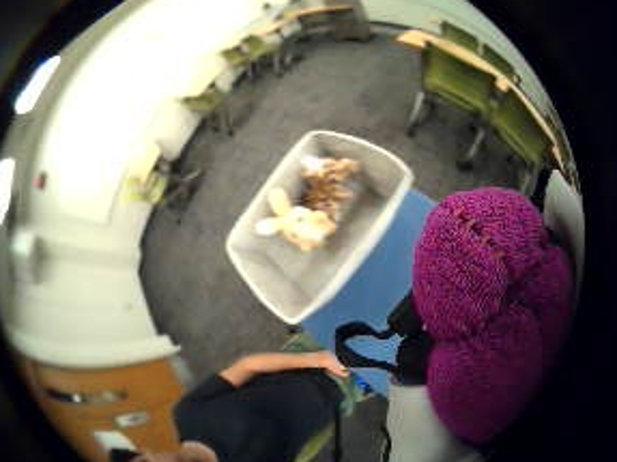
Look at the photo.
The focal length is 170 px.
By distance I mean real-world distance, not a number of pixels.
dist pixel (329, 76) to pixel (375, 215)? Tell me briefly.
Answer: About 81.2 in.
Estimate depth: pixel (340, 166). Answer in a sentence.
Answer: The camera is 13.3 in from pixel (340, 166).
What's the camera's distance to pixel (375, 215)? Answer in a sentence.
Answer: The depth is 15.7 in.
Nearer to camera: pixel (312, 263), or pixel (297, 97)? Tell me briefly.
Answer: Closer: pixel (312, 263)
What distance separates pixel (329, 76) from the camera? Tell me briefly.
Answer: Close to 58.7 in.
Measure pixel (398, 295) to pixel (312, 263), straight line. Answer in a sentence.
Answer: The distance is about 9.1 in.
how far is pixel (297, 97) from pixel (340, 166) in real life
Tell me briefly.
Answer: roughly 71.8 in
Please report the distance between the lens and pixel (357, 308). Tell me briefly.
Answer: 16.2 in.
